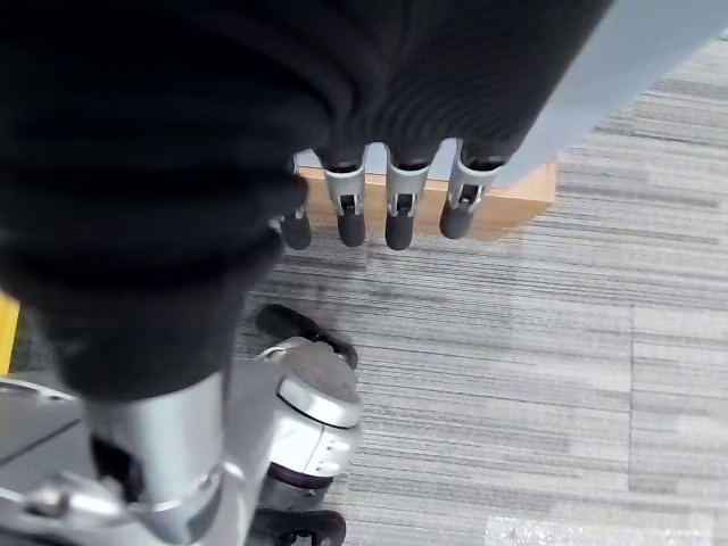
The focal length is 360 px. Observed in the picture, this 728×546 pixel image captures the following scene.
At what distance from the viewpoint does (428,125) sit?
0.270 ft

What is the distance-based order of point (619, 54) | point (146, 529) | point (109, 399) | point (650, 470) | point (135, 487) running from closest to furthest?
point (109, 399)
point (135, 487)
point (146, 529)
point (619, 54)
point (650, 470)

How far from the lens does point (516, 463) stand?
0.553m

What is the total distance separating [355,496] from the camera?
558mm

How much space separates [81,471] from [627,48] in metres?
0.314

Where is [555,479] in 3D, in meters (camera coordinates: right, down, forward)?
(0.318, 0.285, 0.547)

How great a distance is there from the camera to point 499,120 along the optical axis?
8.3 centimetres

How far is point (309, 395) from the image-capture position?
11.01 inches

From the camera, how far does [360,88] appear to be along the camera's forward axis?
68 mm

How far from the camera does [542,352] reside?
561 mm

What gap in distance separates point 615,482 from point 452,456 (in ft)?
0.809

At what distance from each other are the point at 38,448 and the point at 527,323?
23.06 inches

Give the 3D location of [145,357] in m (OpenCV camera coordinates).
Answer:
(-0.039, 0.013, 0.069)

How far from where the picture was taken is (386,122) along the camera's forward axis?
0.080 meters

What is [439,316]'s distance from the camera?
1.873ft

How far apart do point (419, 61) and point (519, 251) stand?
22.56 inches

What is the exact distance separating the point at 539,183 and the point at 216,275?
40.7 centimetres

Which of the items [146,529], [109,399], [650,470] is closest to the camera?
[109,399]

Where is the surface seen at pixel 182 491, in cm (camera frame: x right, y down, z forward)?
(-5.3, 6.4, 11.5)

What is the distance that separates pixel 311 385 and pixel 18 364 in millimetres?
484

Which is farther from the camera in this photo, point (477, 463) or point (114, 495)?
point (477, 463)

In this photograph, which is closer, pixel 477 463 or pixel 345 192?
pixel 345 192

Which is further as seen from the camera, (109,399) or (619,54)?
(619,54)
